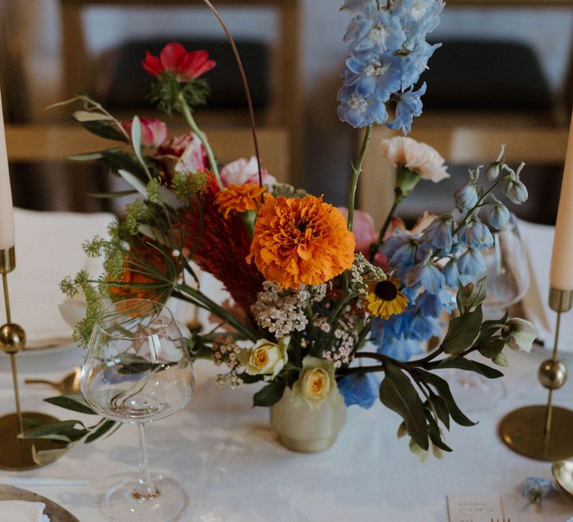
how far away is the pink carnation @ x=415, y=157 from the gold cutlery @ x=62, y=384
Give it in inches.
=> 16.0 in
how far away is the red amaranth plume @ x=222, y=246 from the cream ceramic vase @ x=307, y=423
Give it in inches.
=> 7.1 in
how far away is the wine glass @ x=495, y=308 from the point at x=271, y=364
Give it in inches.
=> 12.5 in
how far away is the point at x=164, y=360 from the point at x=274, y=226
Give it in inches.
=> 5.9 in
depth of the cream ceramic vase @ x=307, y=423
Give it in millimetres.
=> 1035 mm
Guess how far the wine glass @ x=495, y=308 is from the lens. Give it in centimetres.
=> 117.0 cm
